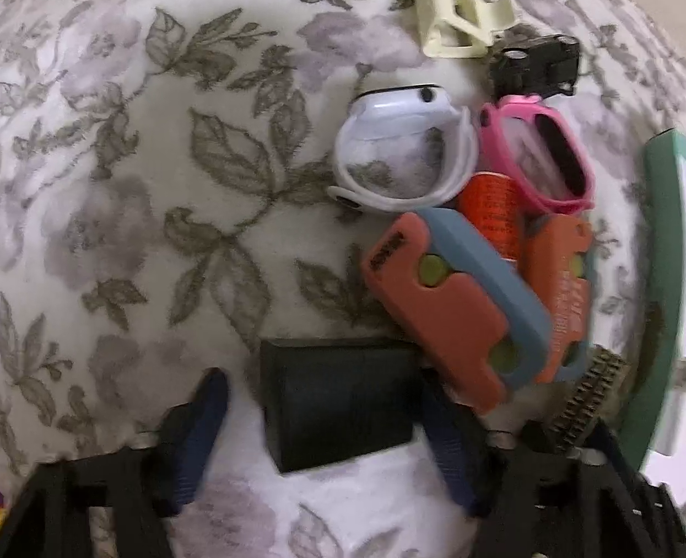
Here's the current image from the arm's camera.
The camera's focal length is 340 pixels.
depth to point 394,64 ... 11.6 cm.
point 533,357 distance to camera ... 8.2 cm.
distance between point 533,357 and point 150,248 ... 12.6 cm.
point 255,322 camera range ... 10.6 cm.
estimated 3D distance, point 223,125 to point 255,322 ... 7.2 cm.
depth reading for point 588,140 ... 12.1 cm.
